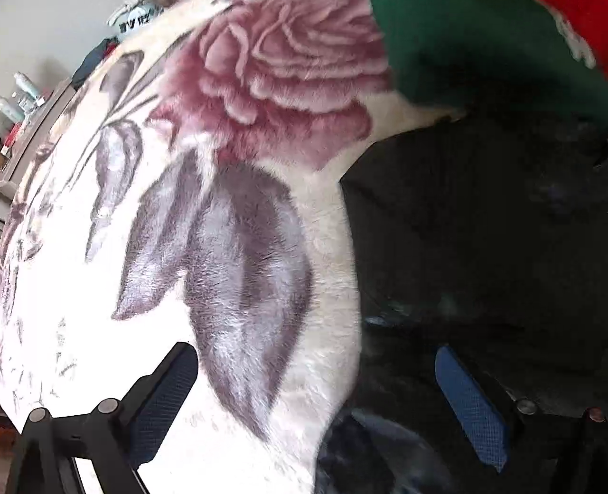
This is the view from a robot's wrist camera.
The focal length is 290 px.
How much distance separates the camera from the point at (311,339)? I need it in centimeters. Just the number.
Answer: 19.4
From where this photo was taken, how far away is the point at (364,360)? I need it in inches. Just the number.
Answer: 7.0
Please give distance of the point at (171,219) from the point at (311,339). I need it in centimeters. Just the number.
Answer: 17.3
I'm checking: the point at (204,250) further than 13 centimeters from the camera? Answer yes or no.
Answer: yes
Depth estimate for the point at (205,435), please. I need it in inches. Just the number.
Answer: 7.0
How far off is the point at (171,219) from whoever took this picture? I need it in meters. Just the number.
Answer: 0.255
